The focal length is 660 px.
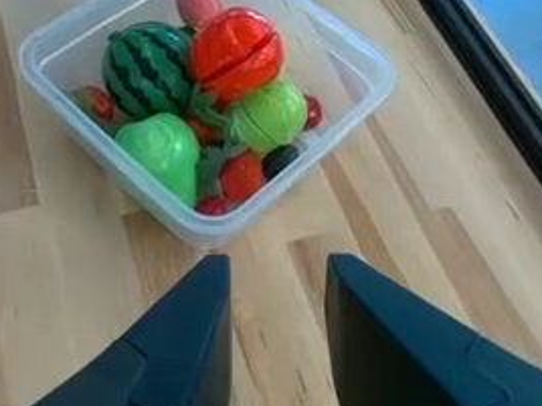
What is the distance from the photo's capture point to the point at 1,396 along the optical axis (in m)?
0.329

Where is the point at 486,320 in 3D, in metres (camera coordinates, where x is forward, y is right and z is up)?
(0.406, 0.127, -0.069)

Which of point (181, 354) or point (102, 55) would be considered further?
point (102, 55)

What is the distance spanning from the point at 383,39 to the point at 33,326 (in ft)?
1.098

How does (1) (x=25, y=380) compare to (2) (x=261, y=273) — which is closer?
(1) (x=25, y=380)

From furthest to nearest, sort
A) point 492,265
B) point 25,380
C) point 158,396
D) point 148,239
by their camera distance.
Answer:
point 492,265, point 148,239, point 25,380, point 158,396

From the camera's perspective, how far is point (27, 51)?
0.362m

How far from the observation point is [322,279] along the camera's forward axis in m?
0.399

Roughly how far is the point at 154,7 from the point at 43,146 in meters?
0.118

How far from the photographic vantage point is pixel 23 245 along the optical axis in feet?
1.223

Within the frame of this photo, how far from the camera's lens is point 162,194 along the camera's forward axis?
329 mm

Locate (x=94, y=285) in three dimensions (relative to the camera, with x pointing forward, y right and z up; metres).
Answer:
(0.368, -0.101, -0.047)

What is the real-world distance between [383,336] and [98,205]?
33.8 cm

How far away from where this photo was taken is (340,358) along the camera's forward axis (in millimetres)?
97

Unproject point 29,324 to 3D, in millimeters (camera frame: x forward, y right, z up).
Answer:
(350, -132, -66)

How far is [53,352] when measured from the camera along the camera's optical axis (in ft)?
1.134

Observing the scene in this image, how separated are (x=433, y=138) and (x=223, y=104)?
0.164m

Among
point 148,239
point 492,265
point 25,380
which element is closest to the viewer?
point 25,380

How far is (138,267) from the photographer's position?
37.9 cm

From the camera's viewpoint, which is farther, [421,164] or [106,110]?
[421,164]

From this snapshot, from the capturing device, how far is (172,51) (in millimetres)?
388

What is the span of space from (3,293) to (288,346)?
162 mm

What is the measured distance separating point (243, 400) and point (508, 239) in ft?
0.675
